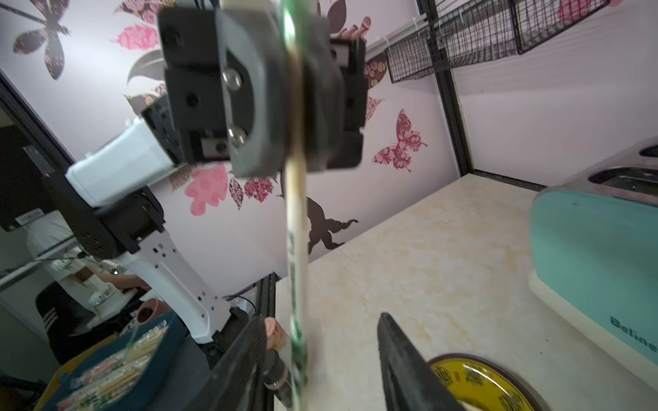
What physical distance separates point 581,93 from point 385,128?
0.407 m

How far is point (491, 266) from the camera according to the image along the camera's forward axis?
0.442 meters

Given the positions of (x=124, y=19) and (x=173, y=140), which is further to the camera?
(x=124, y=19)

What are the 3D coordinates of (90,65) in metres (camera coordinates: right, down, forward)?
(-0.544, -0.291, 0.543)

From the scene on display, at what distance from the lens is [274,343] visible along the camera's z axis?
1.303 ft

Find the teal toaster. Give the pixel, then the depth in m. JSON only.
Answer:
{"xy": [588, 248], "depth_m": 0.251}

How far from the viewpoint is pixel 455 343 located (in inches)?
14.28

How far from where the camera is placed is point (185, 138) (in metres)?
0.115

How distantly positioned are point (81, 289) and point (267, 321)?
46.87 inches

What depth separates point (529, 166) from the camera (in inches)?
22.84

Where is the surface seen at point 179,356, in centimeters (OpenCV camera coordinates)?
(-38.2, 40.1, 62.3)

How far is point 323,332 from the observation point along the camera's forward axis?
0.490 metres

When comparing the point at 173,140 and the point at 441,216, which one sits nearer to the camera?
the point at 173,140

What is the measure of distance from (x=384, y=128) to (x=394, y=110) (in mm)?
59

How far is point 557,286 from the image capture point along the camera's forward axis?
12.45 inches

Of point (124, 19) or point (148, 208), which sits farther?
point (124, 19)

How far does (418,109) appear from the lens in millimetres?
720

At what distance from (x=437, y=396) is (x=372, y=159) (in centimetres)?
71.3
